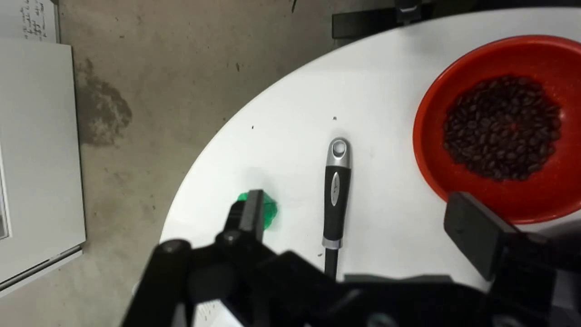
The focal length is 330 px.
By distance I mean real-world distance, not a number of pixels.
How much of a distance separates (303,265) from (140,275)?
1.76m

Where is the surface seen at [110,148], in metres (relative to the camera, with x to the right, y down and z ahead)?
(-0.796, -0.065, 1.480)

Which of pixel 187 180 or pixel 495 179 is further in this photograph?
pixel 187 180

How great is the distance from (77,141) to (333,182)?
1.53 m

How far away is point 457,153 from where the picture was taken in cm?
34.2

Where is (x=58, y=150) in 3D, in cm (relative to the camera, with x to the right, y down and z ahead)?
(-97.7, -5.5, 141.0)

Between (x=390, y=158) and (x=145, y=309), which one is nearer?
(x=145, y=309)

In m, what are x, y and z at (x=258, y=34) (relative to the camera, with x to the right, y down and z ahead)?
(-0.110, -0.446, 1.155)

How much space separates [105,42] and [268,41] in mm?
711

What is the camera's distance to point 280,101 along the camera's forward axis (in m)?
0.40

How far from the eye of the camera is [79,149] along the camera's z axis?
1.53 metres

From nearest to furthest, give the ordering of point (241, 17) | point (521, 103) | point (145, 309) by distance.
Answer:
point (145, 309), point (521, 103), point (241, 17)

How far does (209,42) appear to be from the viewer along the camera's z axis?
4.009 feet

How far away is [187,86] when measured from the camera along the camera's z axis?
4.240 ft

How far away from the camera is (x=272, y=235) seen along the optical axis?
1.464 feet

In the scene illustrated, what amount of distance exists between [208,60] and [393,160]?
1.03m

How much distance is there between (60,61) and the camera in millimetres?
1343

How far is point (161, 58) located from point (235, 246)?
1.36 m

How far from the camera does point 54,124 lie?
53.85 inches

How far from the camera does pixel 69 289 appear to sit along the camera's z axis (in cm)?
179.8

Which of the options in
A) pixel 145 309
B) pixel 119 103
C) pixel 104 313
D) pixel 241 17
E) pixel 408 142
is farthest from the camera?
pixel 104 313

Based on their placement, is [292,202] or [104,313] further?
[104,313]

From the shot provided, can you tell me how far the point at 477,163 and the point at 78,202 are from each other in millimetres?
1704
